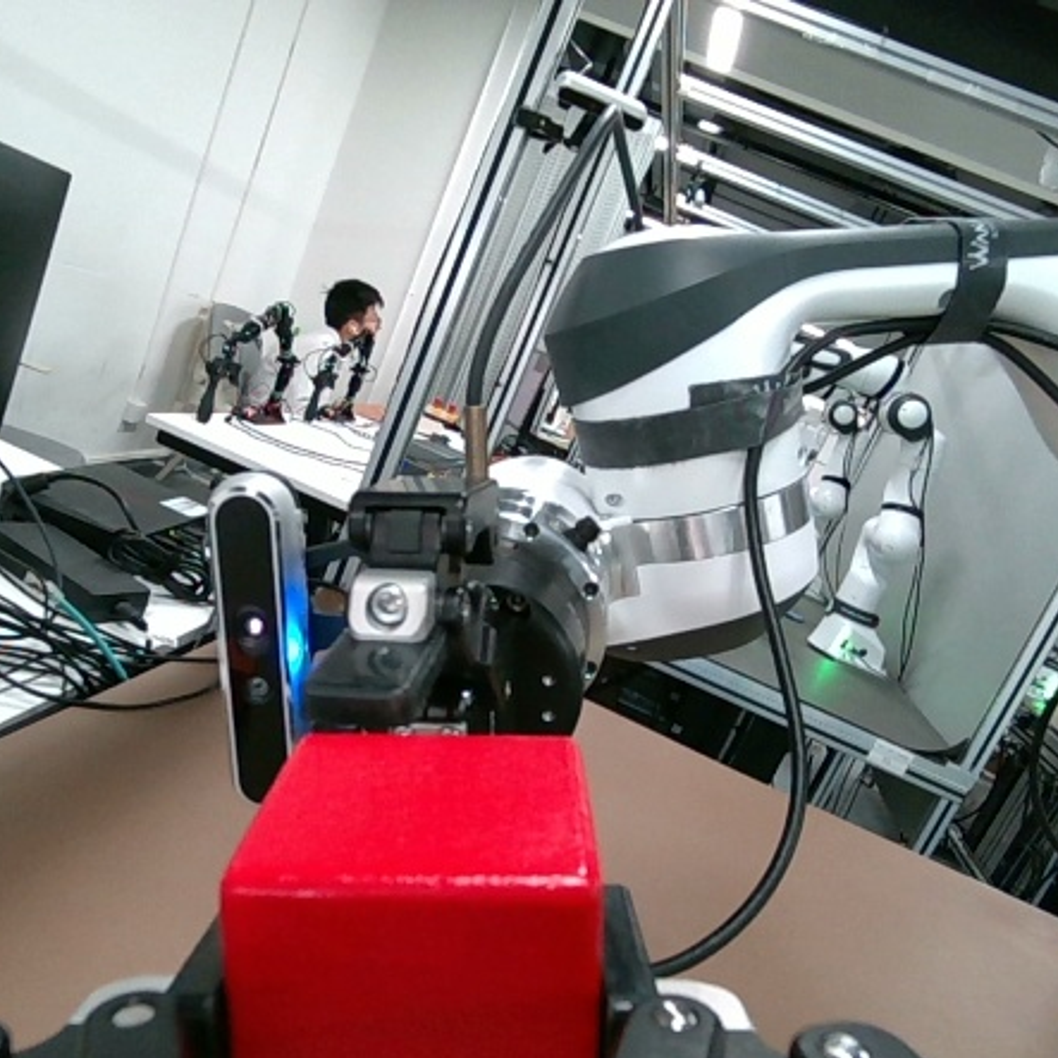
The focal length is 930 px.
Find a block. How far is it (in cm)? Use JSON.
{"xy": [411, 932], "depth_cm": 11.1}
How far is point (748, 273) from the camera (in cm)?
34.8
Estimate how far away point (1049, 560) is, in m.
2.035
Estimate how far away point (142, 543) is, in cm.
114.4
